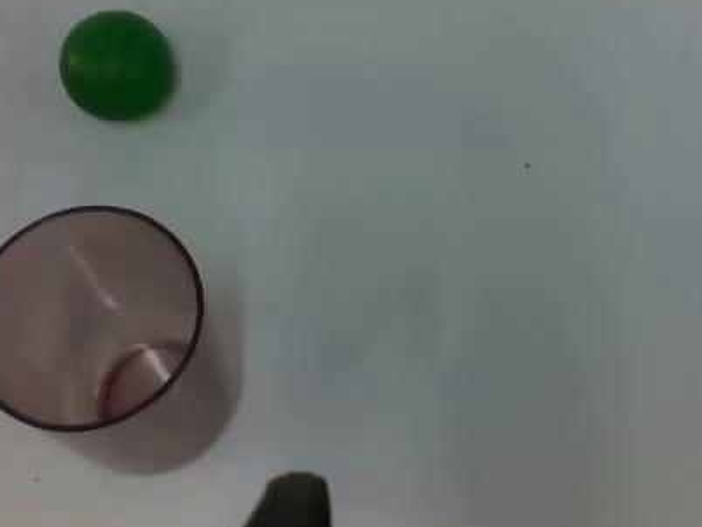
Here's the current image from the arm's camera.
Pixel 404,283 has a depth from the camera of 41.7 centimeters.
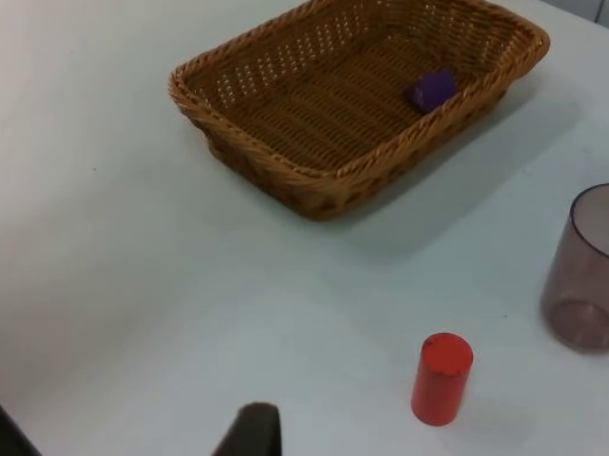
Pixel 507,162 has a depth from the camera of 61.0 centimeters.
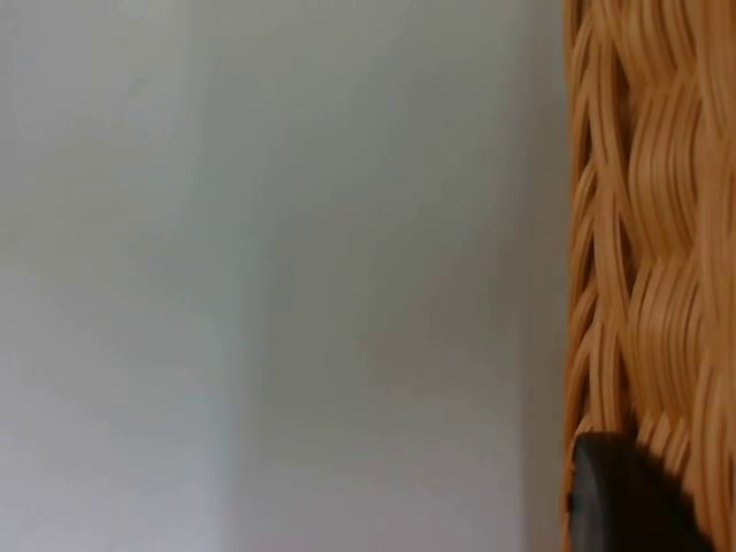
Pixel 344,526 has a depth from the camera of 21.3 centimeters.
